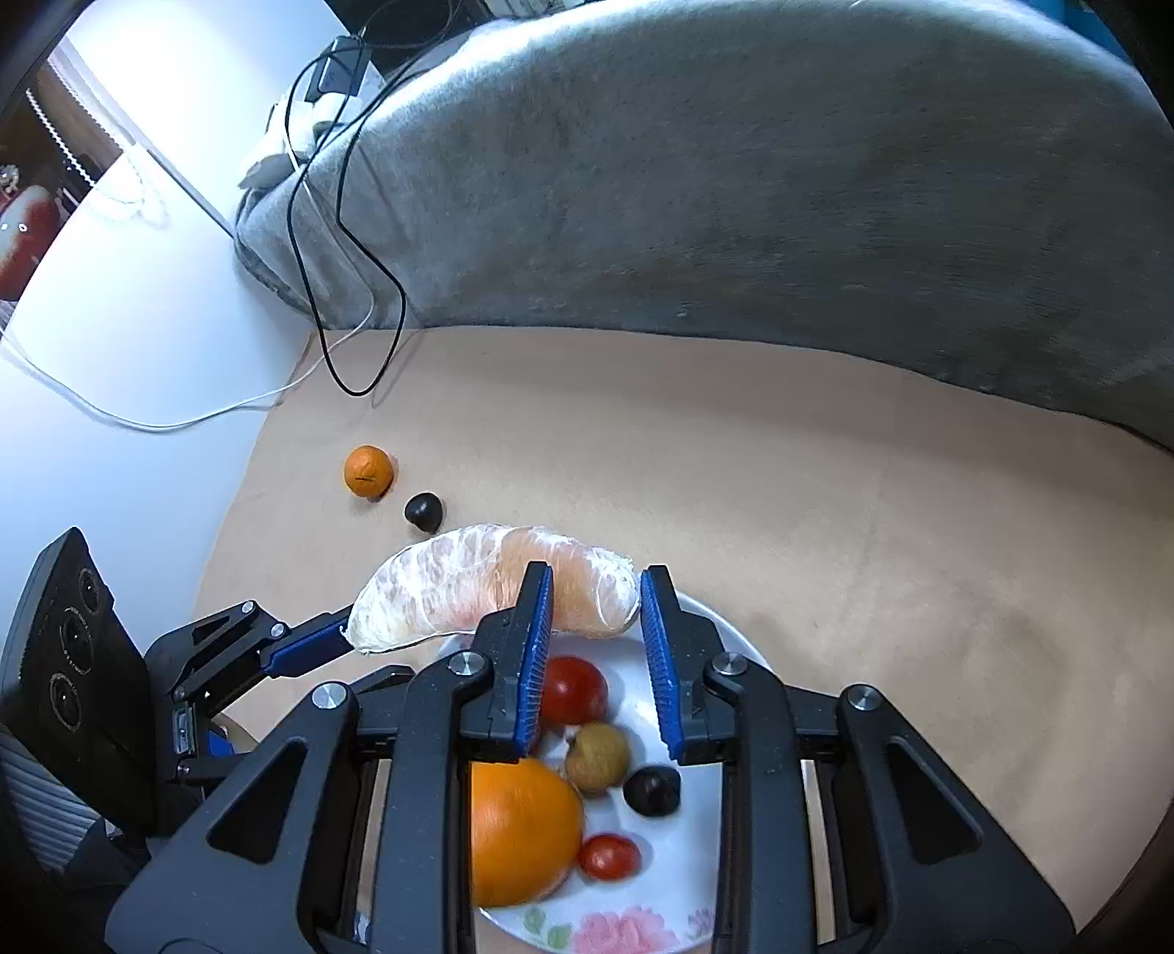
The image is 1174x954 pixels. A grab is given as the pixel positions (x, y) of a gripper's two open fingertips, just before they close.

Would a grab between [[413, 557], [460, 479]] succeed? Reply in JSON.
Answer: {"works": false, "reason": "slips"}

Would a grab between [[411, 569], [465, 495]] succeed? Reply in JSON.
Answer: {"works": false, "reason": "misses"}

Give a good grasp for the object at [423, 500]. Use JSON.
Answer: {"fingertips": [[411, 542], [444, 481]]}

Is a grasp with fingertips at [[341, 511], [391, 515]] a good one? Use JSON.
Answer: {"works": false, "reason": "misses"}

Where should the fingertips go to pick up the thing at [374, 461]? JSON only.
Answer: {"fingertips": [[355, 511], [395, 442]]}

